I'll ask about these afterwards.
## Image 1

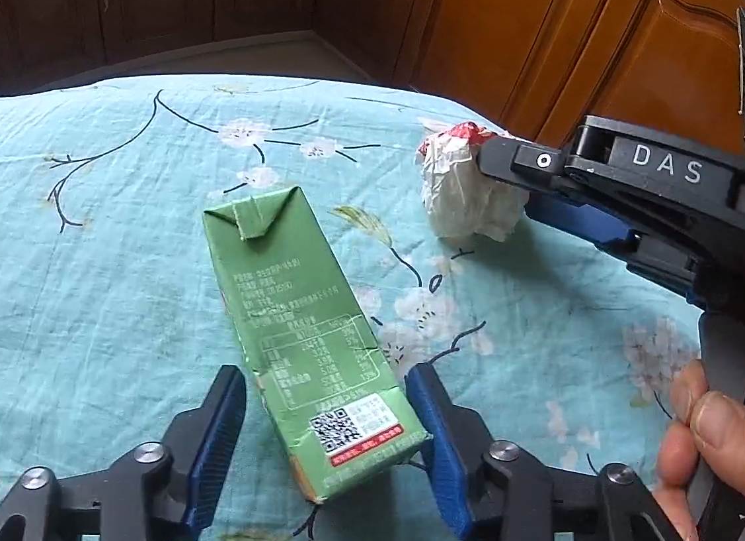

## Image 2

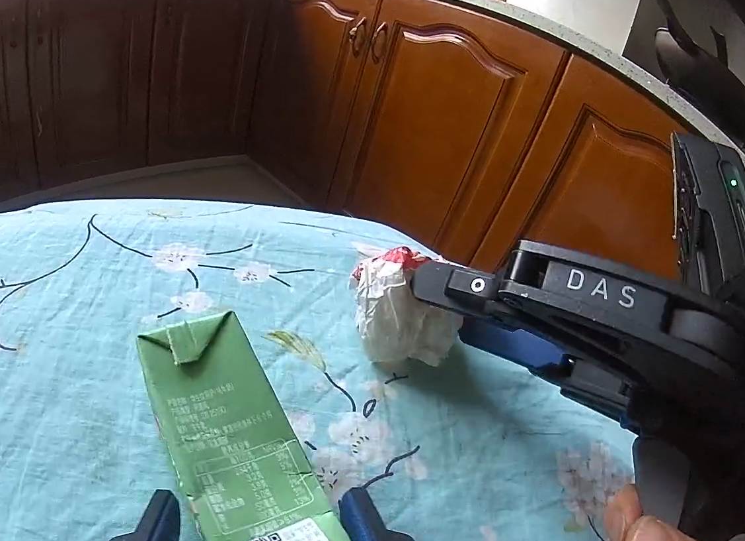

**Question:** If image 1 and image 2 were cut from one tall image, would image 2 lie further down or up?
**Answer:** up

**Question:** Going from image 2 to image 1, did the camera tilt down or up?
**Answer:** down

